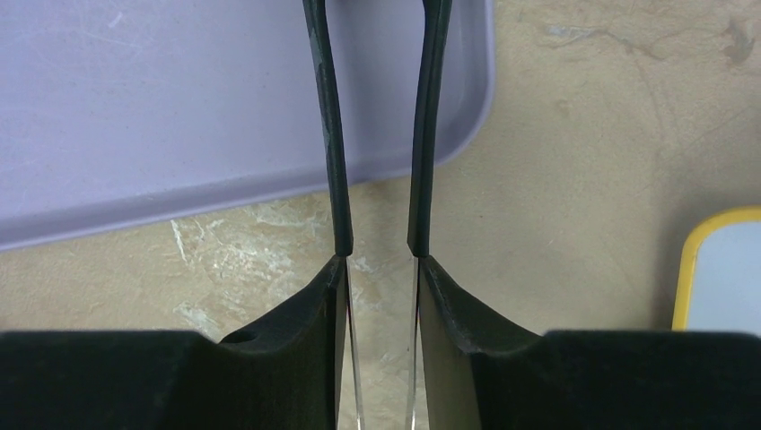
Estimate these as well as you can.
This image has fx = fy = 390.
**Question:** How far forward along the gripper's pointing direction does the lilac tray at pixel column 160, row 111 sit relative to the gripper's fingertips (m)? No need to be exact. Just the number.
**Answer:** 0.04

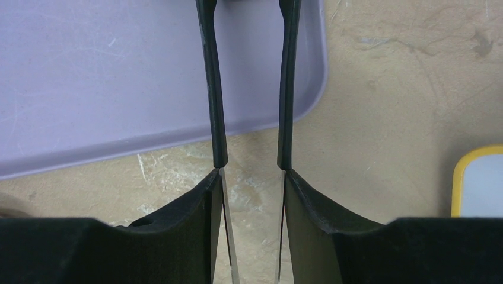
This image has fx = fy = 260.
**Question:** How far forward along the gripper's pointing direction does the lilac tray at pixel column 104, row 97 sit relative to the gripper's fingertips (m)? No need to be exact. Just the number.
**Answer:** 0.04

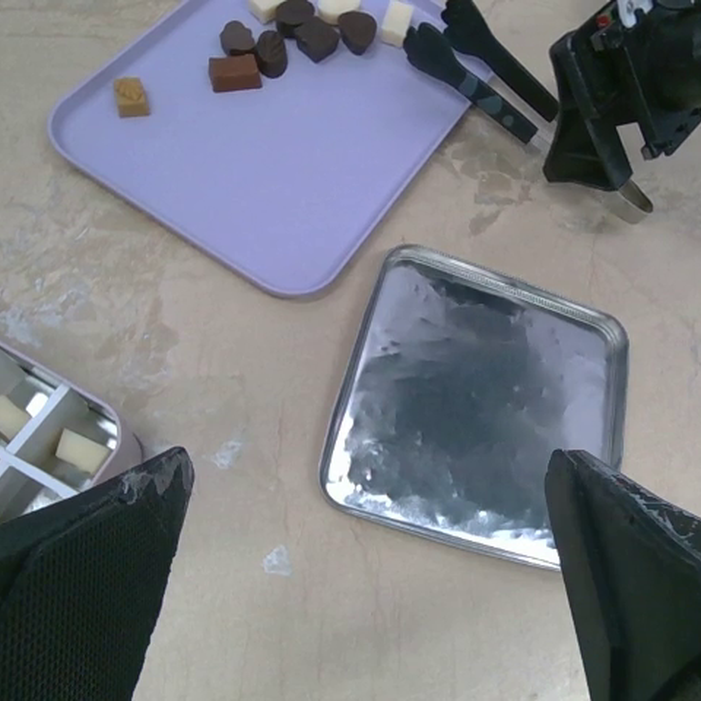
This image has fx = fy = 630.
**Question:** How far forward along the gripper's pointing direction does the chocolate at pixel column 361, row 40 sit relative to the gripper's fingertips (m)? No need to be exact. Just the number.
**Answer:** 0.43

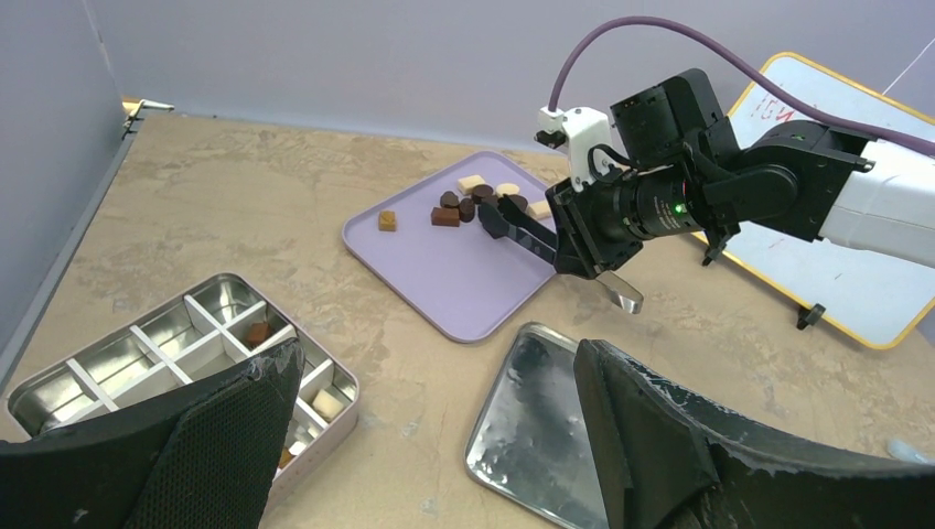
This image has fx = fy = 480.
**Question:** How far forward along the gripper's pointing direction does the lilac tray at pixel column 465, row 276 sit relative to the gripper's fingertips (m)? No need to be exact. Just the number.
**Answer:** 0.29

